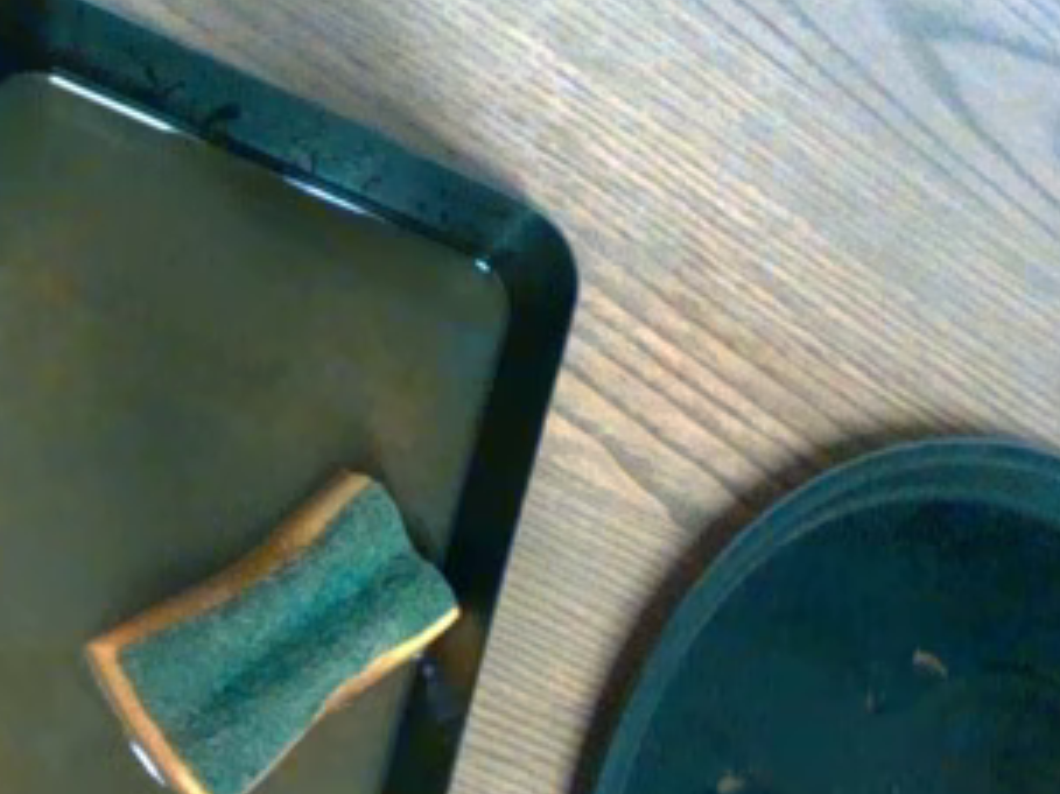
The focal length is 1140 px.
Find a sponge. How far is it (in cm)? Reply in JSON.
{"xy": [278, 645], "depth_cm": 31.3}
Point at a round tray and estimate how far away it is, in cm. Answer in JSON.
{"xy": [963, 680], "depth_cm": 42.6}
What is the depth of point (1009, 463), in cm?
43.2
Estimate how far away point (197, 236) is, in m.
0.344
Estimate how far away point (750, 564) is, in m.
0.394
